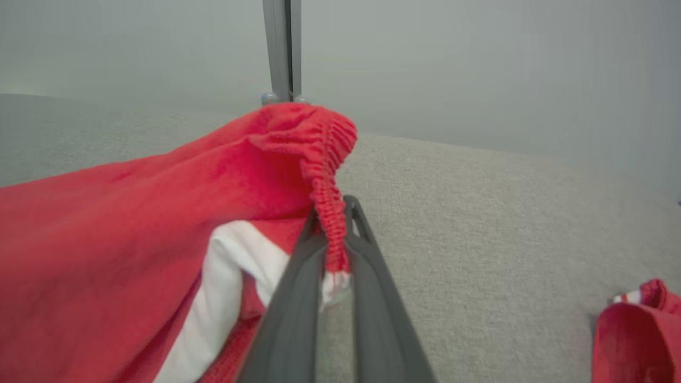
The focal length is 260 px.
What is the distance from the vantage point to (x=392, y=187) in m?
0.236

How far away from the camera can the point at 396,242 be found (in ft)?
0.634

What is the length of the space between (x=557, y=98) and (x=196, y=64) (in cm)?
71.6

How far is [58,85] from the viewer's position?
607mm

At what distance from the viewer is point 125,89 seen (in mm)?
593

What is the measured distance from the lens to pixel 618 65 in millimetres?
421

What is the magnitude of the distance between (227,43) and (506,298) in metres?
0.579

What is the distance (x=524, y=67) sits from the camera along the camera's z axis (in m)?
0.454

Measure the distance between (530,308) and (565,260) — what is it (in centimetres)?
6.4

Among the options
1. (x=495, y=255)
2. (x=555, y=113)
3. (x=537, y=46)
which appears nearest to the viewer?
(x=495, y=255)

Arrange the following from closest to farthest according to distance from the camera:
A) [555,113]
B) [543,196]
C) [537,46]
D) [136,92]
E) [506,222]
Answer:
[506,222], [543,196], [537,46], [555,113], [136,92]

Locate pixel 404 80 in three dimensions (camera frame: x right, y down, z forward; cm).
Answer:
(12.8, -20.9, 50.4)

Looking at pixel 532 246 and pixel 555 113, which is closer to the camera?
pixel 532 246

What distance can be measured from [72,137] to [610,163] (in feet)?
3.006

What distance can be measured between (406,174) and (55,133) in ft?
1.158

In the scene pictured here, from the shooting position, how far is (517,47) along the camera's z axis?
0.433 metres

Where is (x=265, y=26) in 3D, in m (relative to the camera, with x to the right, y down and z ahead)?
(-0.132, -0.292, 0.468)

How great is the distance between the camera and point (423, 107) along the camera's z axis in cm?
54.0

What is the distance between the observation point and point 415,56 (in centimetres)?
47.1

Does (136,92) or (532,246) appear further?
(136,92)

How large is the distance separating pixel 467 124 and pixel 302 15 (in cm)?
38.8

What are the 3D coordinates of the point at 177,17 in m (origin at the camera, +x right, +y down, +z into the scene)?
(-0.297, -0.313, 0.470)

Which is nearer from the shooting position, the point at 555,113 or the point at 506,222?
the point at 506,222
